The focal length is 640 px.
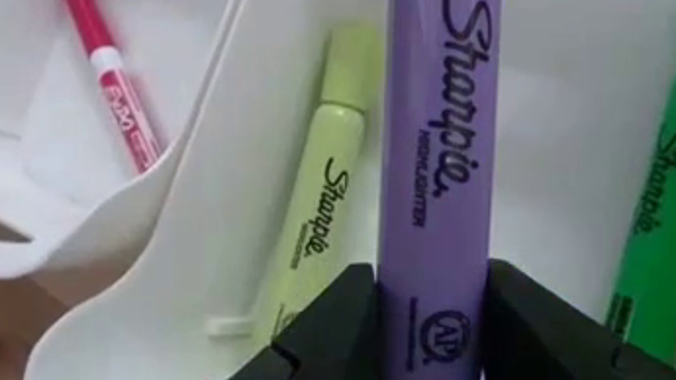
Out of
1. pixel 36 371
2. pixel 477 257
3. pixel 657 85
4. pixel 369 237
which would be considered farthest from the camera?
pixel 369 237

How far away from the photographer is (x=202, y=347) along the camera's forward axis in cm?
19.5

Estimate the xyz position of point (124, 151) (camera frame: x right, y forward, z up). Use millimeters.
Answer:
(-82, 249, 15)

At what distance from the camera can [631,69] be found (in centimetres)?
17.2

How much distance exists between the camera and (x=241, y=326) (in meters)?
0.208

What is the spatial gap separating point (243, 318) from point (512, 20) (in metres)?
0.126

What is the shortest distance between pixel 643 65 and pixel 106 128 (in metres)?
0.194

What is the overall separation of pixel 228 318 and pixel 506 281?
128 millimetres

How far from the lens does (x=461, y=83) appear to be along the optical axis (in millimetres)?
85

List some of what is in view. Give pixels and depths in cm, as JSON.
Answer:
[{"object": "red marker", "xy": [108, 69], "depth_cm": 24.6}, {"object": "purple highlighter", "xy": [439, 120], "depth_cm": 8.6}, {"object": "yellow highlighter", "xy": [324, 198], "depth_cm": 19.4}]

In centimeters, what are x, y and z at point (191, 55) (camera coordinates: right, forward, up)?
(-5.5, 24.1, 5.0)

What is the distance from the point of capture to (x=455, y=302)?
0.294 feet

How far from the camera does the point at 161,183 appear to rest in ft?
0.549

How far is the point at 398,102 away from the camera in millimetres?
88

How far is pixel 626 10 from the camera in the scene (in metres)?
0.175

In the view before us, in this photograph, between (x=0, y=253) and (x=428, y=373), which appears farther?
(x=0, y=253)

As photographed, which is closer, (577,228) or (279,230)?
(577,228)

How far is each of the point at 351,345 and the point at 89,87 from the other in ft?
0.727
